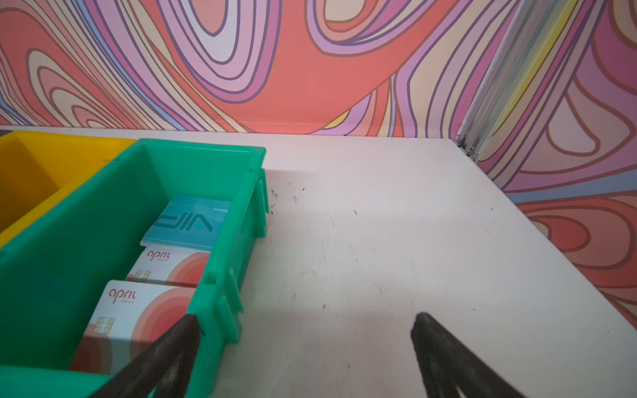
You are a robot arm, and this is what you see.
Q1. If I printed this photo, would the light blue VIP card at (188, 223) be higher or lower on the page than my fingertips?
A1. Higher

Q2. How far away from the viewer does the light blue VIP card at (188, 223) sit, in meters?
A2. 0.205 m

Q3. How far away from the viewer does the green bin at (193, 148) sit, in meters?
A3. 0.191 m

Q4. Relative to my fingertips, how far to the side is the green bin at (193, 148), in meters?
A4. Left by 0.094 m

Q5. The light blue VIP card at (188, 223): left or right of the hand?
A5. Left

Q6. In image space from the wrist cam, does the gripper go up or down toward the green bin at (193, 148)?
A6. Up

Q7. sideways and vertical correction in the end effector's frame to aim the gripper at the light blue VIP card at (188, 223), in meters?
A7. Left by 0.106 m, down by 0.024 m

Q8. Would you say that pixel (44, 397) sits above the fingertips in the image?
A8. No

